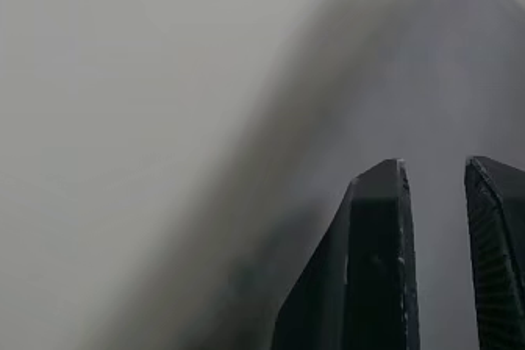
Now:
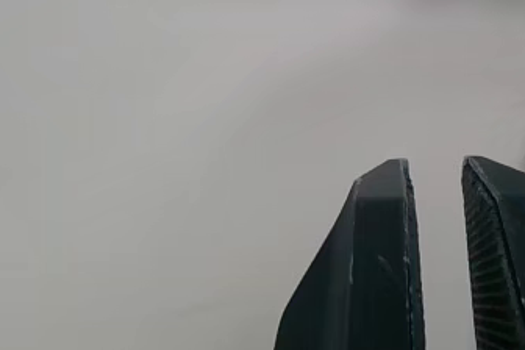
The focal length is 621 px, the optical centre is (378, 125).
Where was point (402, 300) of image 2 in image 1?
on the gripper
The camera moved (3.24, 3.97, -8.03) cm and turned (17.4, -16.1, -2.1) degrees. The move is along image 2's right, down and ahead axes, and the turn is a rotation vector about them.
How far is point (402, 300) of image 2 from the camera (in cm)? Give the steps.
Match in image 1: it moves with the camera, so can't triangulate
Depth by eye ≈ 6.4 cm
